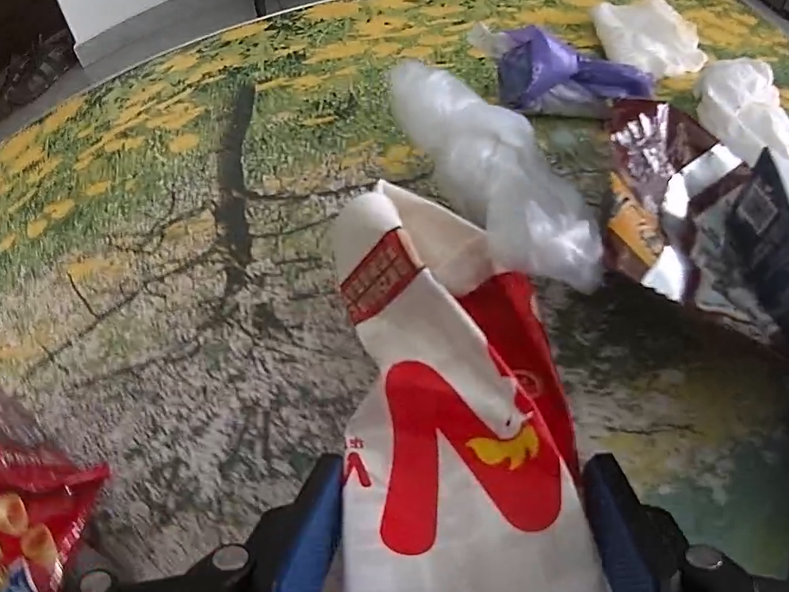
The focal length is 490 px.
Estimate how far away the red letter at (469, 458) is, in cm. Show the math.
True size ≈ 3.8 cm
Edges: (392, 457), (560, 461)
Size in the image = √((560 − 392)² + (461 − 457)²) = 168 px
Depth = focal length × true size ÷ size in the image = 490 × 3.8 ÷ 168 = 11.1 cm
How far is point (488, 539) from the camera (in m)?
0.098
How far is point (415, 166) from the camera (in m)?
0.177
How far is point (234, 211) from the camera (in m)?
0.166
